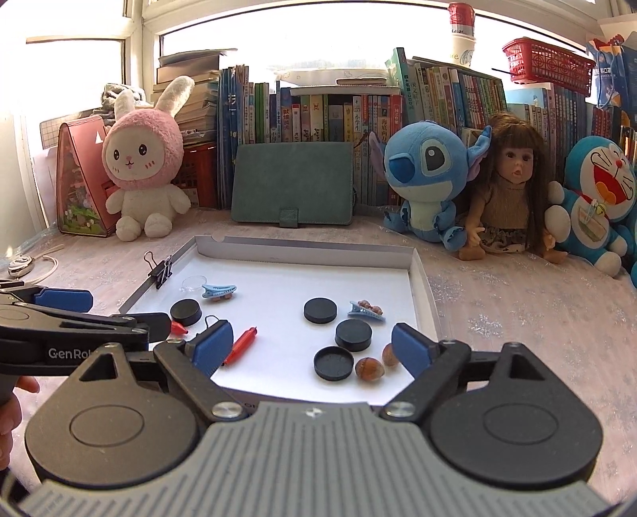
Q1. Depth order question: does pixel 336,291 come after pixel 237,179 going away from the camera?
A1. No

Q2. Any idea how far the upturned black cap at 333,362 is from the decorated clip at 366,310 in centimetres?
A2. 6.9 centimetres

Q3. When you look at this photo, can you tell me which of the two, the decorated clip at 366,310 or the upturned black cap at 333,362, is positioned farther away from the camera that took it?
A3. The decorated clip

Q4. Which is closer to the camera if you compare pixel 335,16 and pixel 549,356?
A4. Pixel 549,356

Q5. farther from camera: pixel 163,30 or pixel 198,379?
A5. Pixel 163,30

